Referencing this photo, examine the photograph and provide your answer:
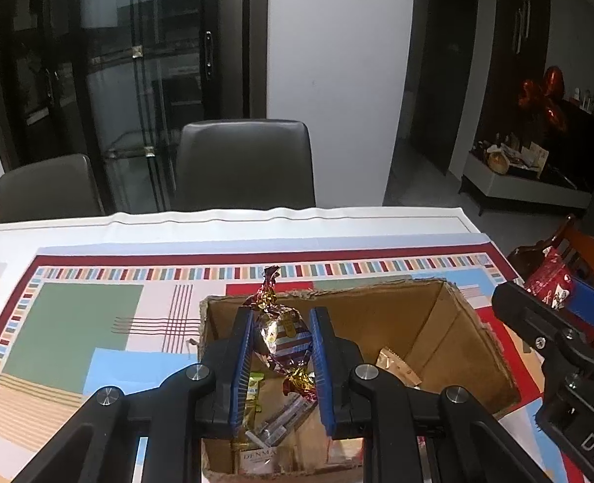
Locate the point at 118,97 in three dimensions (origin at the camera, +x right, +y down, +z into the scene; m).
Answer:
(-0.845, -0.695, 1.136)

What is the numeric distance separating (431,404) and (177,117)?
1.472 meters

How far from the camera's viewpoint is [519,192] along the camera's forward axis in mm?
1920

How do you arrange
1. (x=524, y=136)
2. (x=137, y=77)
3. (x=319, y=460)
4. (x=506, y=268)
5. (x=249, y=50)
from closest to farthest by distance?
(x=319, y=460), (x=506, y=268), (x=249, y=50), (x=137, y=77), (x=524, y=136)

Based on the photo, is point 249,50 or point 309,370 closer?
point 309,370

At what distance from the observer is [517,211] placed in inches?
87.14

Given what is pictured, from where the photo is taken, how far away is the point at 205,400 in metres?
0.070

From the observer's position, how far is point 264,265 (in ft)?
1.615

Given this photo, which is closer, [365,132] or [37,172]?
[37,172]

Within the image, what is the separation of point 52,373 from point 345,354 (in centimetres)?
42.7

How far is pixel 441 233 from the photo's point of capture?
0.595m

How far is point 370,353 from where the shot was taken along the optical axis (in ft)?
1.060

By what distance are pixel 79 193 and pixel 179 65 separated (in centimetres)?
82.2

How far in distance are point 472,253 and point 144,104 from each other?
1.424 m

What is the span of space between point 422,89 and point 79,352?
360.0 cm

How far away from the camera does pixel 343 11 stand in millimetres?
924

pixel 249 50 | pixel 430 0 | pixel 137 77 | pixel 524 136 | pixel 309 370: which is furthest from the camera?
pixel 430 0

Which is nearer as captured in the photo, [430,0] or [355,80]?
[355,80]

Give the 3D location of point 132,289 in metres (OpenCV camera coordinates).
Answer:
(-0.261, 0.077, 0.425)

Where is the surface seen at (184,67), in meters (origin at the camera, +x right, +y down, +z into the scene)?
(-0.491, -0.775, 1.107)

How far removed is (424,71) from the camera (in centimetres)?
274.7

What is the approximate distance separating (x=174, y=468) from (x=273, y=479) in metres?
0.129

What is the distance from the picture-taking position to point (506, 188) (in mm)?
1896
